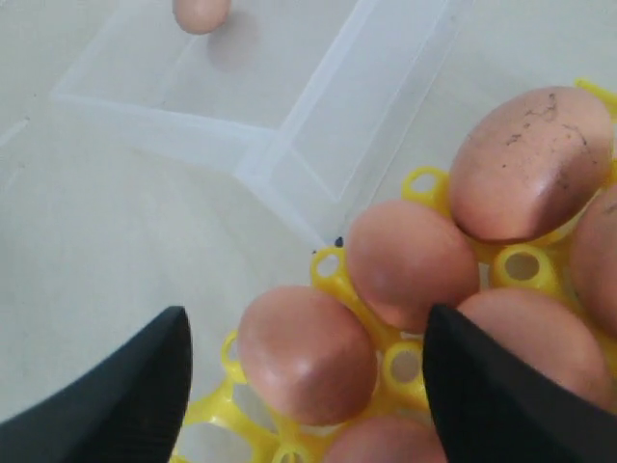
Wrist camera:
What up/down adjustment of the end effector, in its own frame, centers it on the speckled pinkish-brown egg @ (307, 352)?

down 2 centimeters

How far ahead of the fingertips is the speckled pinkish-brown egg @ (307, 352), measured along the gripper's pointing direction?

2 centimeters

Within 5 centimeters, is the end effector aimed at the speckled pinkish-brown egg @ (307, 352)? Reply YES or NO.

YES

